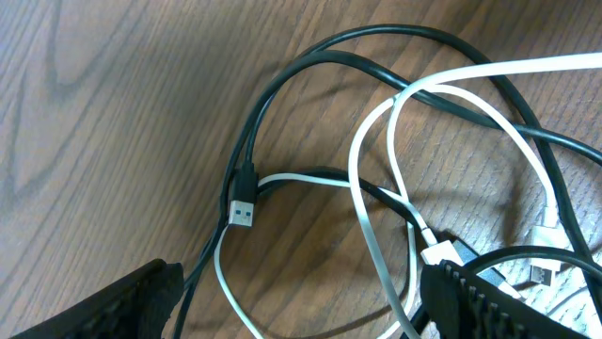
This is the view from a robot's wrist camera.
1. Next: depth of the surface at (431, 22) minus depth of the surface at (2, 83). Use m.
around -0.087 meters
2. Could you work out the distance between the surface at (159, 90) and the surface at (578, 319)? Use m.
around 0.254 meters
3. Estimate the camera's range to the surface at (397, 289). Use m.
around 0.153 meters
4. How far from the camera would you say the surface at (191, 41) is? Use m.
around 0.195 meters
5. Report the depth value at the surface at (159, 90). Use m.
around 0.200 meters
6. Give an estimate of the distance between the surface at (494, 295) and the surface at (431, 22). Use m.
around 0.136 meters
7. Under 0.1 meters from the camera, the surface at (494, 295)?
yes
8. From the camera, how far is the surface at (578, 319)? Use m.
around 0.132 meters
